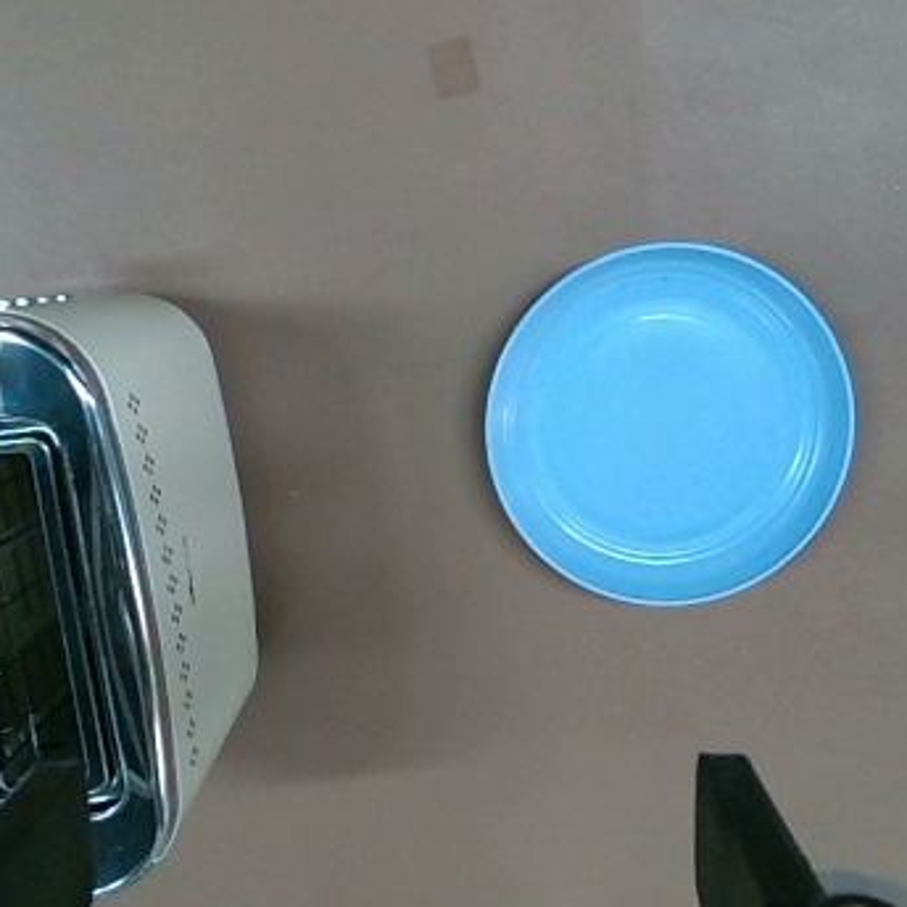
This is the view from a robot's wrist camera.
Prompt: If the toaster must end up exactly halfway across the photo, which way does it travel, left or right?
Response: Right.

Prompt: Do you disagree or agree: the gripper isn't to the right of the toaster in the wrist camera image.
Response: Disagree.

